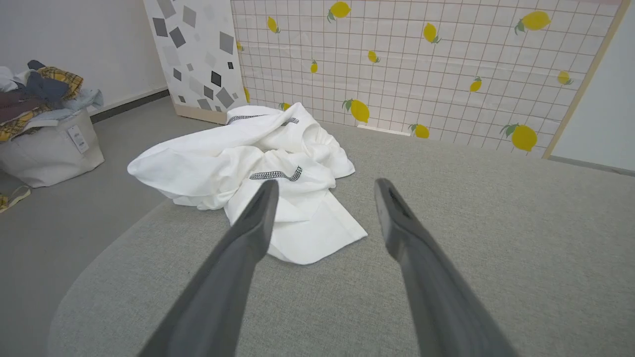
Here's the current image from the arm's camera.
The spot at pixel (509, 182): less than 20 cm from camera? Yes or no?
No
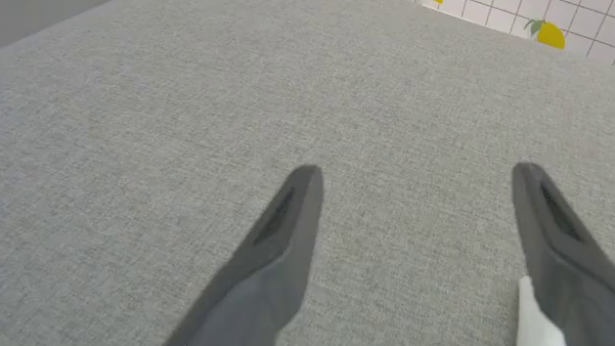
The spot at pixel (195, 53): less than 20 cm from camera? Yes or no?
No
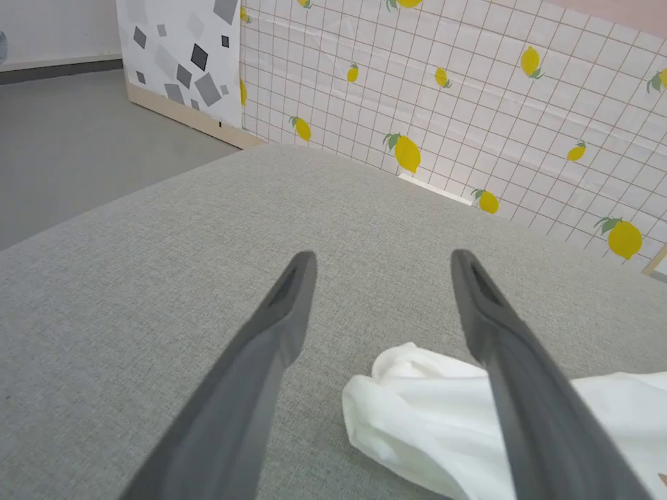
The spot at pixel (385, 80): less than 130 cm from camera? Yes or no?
Yes
